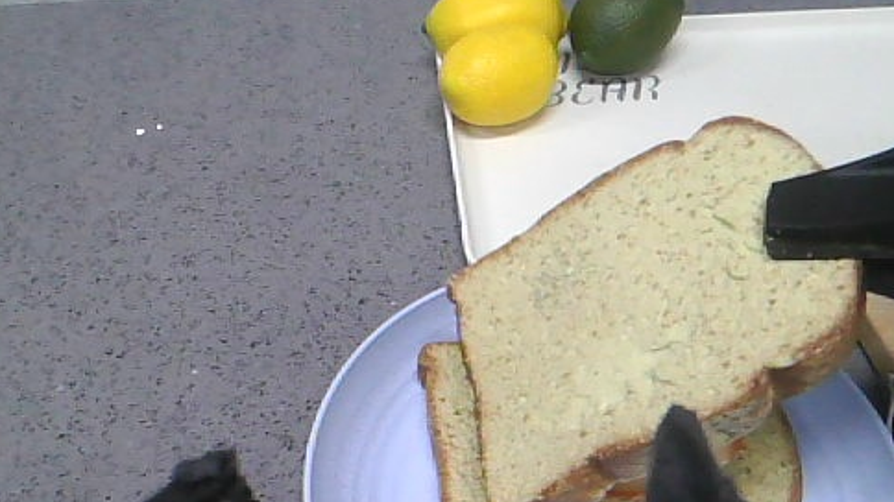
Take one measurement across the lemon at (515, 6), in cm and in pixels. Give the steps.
Physical size ≈ 8.3 cm
Endpoints: (429, 14), (562, 3)
Apparent size = √((562 − 429)² + (14 − 3)²) = 133 px
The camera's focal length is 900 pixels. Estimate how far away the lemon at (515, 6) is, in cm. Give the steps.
Distance from the camera = focal length × physical size ÷ apparent size = 900 × 8.3 ÷ 133 = 56.2 cm
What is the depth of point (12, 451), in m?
0.382
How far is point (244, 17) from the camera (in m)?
0.659
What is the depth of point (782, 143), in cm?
30.1
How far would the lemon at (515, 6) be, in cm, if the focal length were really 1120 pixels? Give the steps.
Distance from the camera = focal length × physical size ÷ apparent size = 1120 × 8.3 ÷ 133 = 69.9 cm
